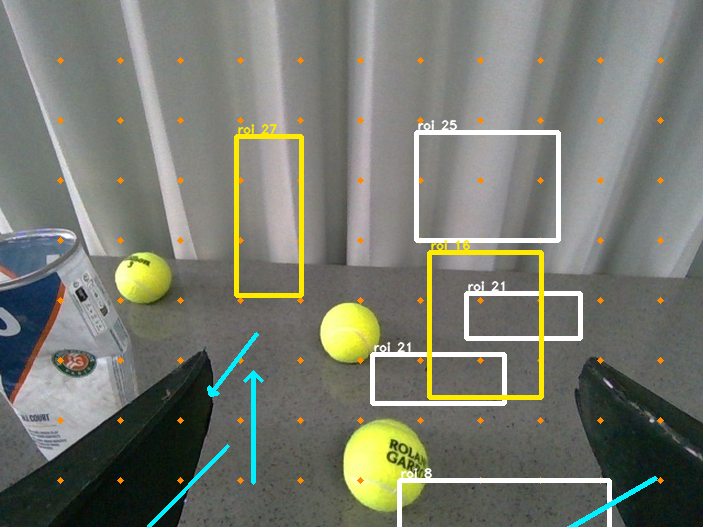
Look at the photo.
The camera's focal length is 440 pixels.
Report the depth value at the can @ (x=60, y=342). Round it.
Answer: 0.25 metres.
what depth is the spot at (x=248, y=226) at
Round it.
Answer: 0.71 metres.
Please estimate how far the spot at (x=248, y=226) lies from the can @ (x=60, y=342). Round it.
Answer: 0.47 metres.
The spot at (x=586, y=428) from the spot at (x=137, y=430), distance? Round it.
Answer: 0.09 metres.
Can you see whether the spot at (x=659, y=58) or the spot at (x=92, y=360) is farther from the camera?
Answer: The spot at (x=659, y=58).
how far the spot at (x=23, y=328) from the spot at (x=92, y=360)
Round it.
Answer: 0.04 metres.
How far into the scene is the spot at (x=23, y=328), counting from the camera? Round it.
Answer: 0.24 metres.
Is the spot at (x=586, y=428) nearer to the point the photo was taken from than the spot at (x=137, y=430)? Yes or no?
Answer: No.
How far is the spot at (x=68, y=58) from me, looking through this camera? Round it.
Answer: 0.55 metres.
